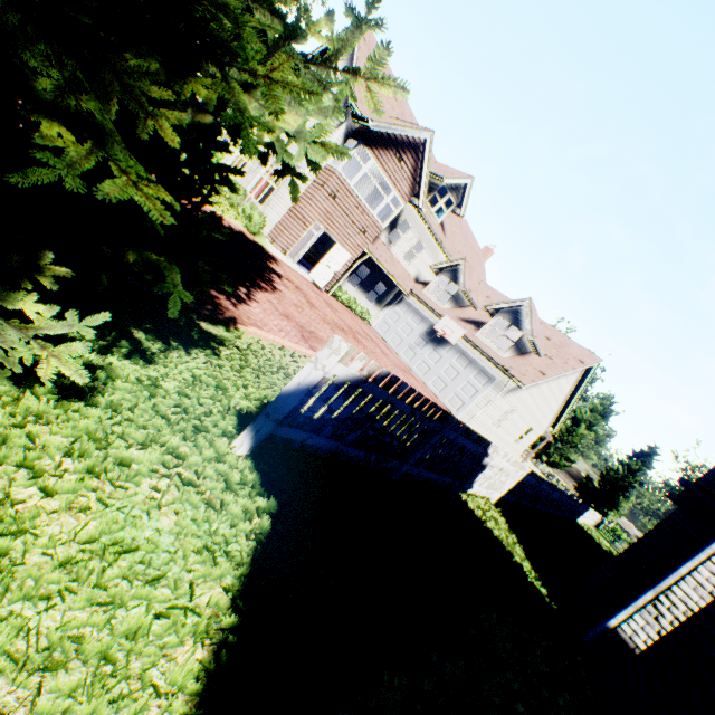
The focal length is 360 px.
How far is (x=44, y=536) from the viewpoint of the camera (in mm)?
1899

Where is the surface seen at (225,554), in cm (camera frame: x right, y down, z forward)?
(-92, 137, 248)

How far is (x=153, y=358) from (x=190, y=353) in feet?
4.27

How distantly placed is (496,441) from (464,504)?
15683 millimetres

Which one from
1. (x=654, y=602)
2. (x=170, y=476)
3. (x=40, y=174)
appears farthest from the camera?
(x=654, y=602)

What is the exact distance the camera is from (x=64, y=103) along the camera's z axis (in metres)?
2.00

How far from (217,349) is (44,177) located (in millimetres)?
4582

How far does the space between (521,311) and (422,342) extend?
561 centimetres

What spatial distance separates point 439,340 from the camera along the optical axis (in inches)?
824

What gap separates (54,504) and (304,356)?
667cm

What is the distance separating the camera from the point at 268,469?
3242 millimetres

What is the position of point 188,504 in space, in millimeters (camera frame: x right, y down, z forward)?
(-1222, 1061, 2582)

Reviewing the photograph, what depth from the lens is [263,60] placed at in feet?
8.78

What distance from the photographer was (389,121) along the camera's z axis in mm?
16609

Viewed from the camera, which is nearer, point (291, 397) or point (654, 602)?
point (291, 397)

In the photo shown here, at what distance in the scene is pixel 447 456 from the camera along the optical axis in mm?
5934

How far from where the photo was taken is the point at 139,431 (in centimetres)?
279

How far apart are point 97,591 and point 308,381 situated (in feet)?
5.98

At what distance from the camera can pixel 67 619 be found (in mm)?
1675

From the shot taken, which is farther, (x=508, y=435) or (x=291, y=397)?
(x=508, y=435)

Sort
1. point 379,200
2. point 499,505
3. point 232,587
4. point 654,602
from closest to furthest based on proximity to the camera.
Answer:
point 232,587 < point 654,602 < point 499,505 < point 379,200

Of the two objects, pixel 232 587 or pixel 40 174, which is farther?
pixel 232 587

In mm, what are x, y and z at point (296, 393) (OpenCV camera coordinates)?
(-523, 312, 3072)
